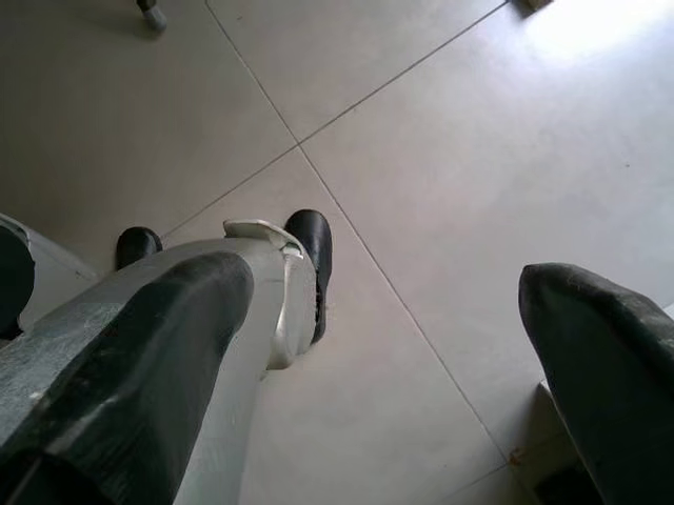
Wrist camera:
is the spot at pixel 436,460 further away than 400 mm from cam
Return a boolean. -> True
In terms of distance to the camera, which is greater: the spot at pixel 549,89 or the spot at pixel 297,251? -> The spot at pixel 549,89.
Need to know how much deeper the spot at pixel 581,62 is than the spot at pixel 155,281. -> 517 mm.
